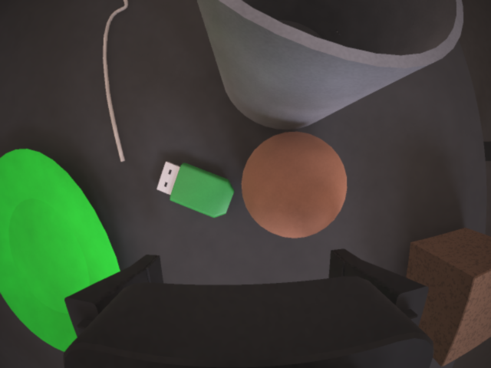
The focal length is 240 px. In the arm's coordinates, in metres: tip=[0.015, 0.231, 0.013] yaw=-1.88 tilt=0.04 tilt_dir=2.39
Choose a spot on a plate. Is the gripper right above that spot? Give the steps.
Plate: pixel (47, 244)
Going straight down, the gripper lands at: (245, 253)
Offset right in the image: about -0.173 m
Offset up in the image: about 0.000 m
Image right, in the arm's axes = (cos(yaw), sin(yaw)) = (cos(-1.88), sin(-1.88)) = (-0.304, -0.953)
Image up, in the arm's axes = (-sin(yaw), cos(yaw)) = (0.953, -0.304)
Move = offset right * image right + offset up * image up = -0.173 * (-0.304, -0.953) + 0.000 * (0.953, -0.304) = (0.053, 0.165) m
Target = tip + move = (0.015, 0.231) + (0.053, 0.165) = (0.068, 0.396) m
Distance to move = sqrt(0.053^2 + 0.165^2) = 0.173 m
Lined up (within 0.02 m)? 0.173 >= 0.02, so no
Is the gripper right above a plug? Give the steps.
Plug: pixel (196, 188)
Going straight down, the gripper lands at: (245, 253)
Offset right in the image: about -0.029 m
Offset up in the image: about 0.046 m
Image right, in the arm's axes = (cos(yaw), sin(yaw)) = (cos(-1.88), sin(-1.88)) = (-0.304, -0.953)
Image up, in the arm's axes = (-sin(yaw), cos(yaw)) = (0.953, -0.304)
Move = offset right * image right + offset up * image up = -0.029 * (-0.304, -0.953) + 0.046 * (0.953, -0.304) = (0.053, 0.014) m
Target = tip + move = (0.015, 0.231) + (0.053, 0.014) = (0.068, 0.245) m
Distance to move = sqrt(0.053^2 + 0.014^2) = 0.055 m
Lined up (within 0.02 m)? 0.055 >= 0.02, so no
